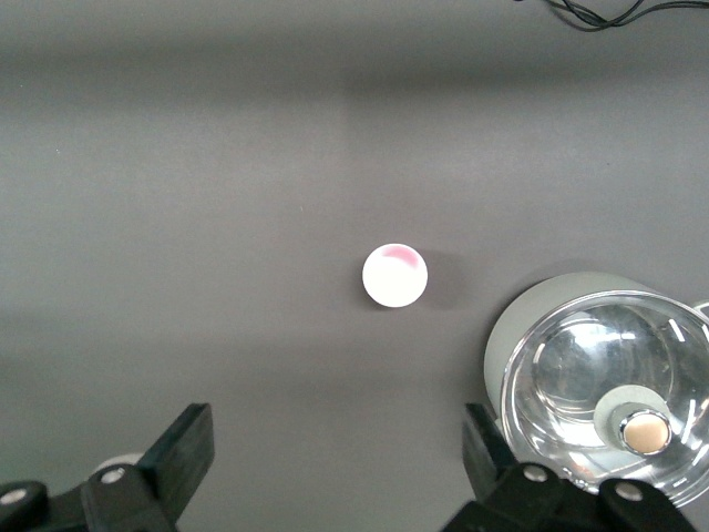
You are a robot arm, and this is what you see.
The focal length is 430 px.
Query: The spot at (357, 400) — depth?
Result: The camera is 62.6 centimeters from the spot at (357, 400).
Query: The spot at (43, 418) — depth?
Result: The camera is 70.9 centimeters from the spot at (43, 418).
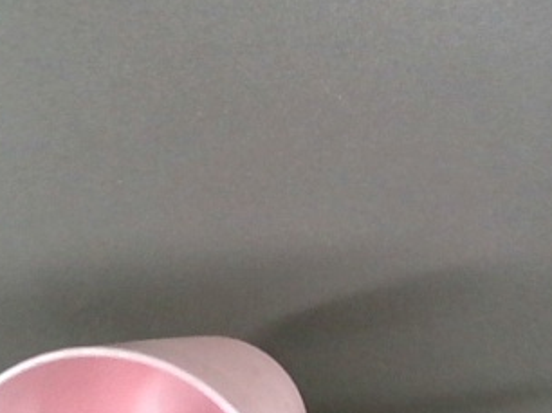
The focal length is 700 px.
Query: The spot at (305, 302) — depth?
Result: The camera is 24.6 centimeters from the spot at (305, 302).
Query: The spot at (47, 314) — depth?
Result: The camera is 25.4 centimeters from the spot at (47, 314).
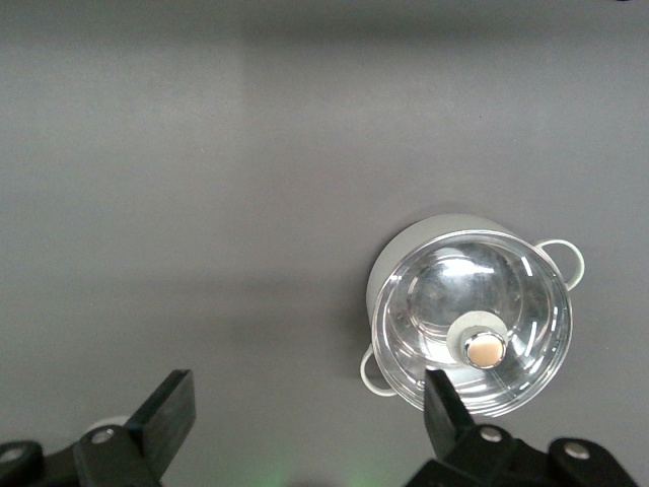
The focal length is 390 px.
Query: The spot at (199, 292) — depth?
Result: The camera is 63.0 centimeters from the spot at (199, 292).
Query: The spot at (102, 228) — depth?
Result: The camera is 61.8 centimeters from the spot at (102, 228).
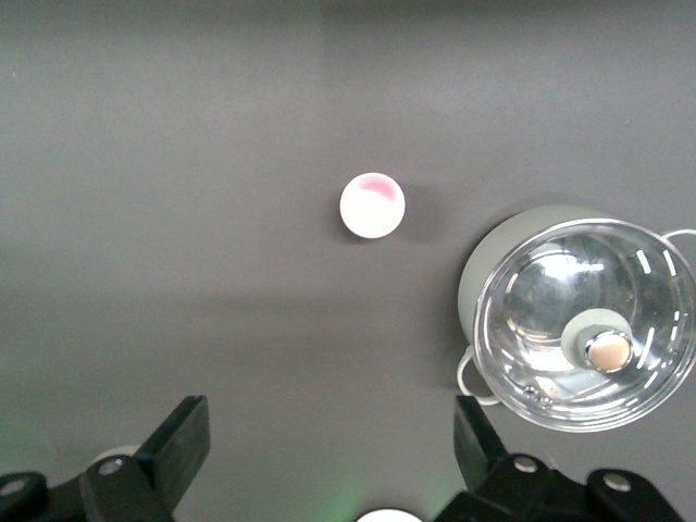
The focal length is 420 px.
Query: The spot at (521, 200) — depth?
Result: The camera is 56.1 centimeters from the spot at (521, 200).
Query: The spot at (178, 157) — depth?
Result: The camera is 59.9 centimeters from the spot at (178, 157).
